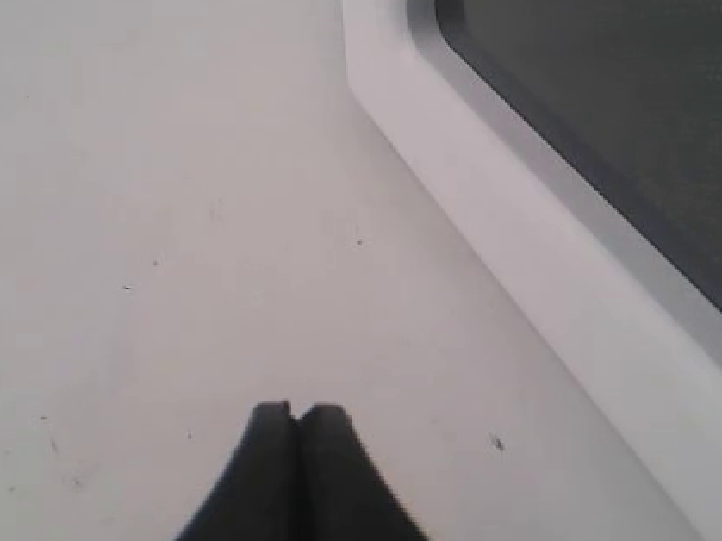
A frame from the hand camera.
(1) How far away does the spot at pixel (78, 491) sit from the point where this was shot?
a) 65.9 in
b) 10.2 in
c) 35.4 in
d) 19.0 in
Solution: b) 10.2 in
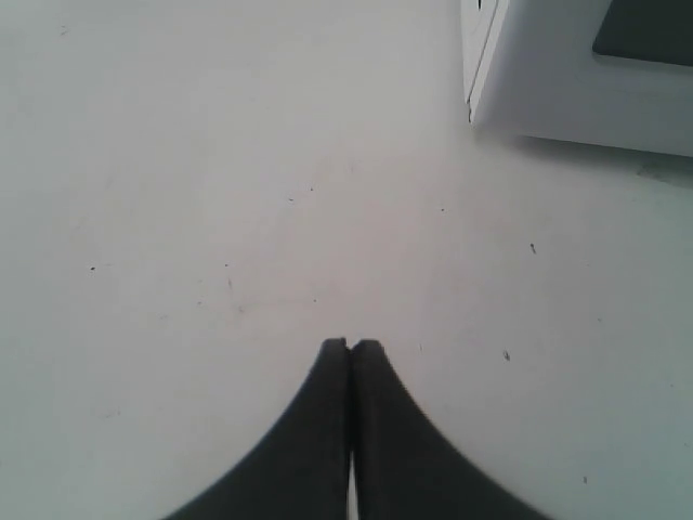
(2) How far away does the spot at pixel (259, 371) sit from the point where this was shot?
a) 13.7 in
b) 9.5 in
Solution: b) 9.5 in
